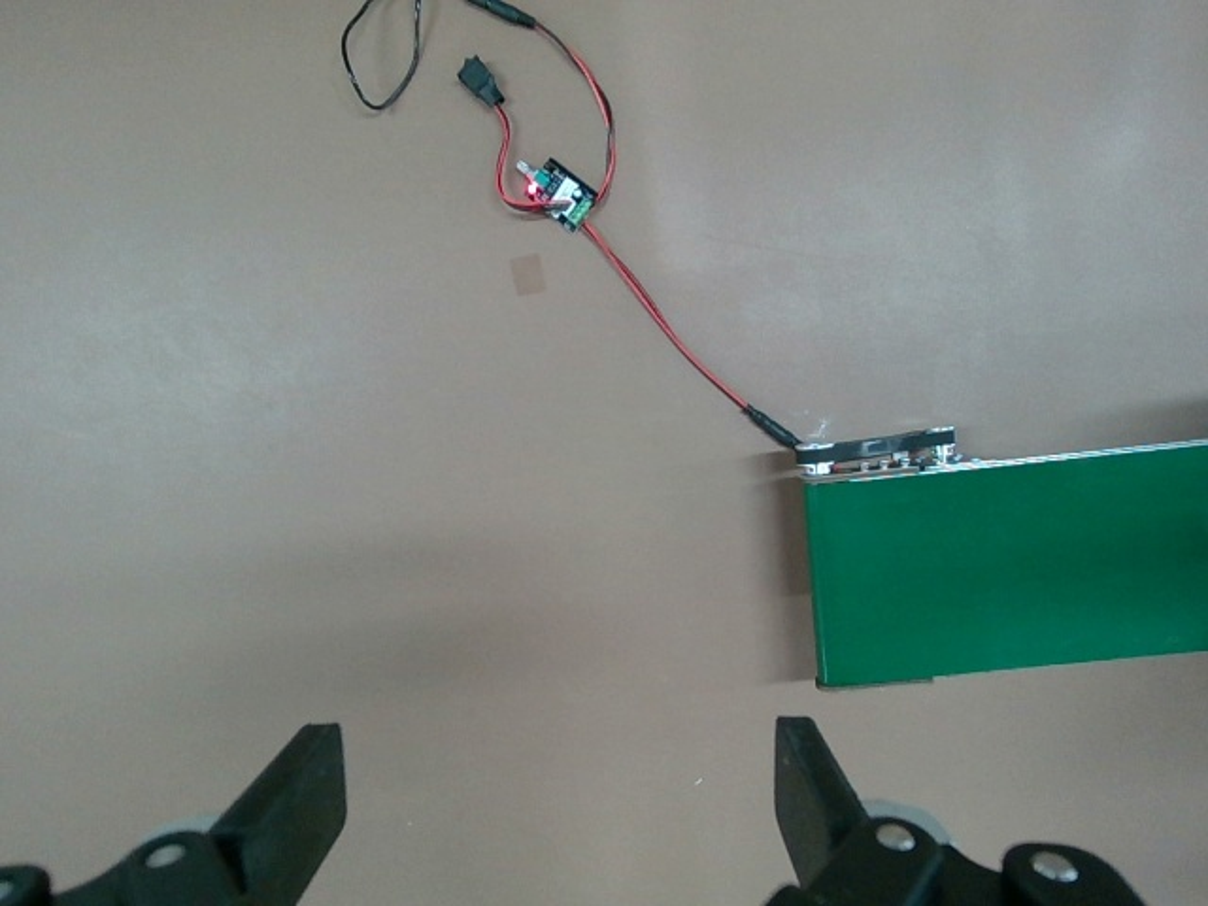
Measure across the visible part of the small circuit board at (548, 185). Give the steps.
Real size ≈ 6.4 cm
Opposite edges: (520, 163), (585, 214)
Size in the image = √((585 - 520)² + (214 - 163)²) = 83 px
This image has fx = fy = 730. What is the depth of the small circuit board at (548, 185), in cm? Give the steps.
Distance = focal length × real size / size in the image = 730 × 6.4 / 83 = 56.3 cm
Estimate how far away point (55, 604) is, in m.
0.614
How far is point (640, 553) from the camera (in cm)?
59.2
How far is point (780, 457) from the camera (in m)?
0.580
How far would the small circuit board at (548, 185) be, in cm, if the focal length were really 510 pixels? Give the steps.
Distance = focal length × real size / size in the image = 510 × 6.4 / 83 = 39.3 cm
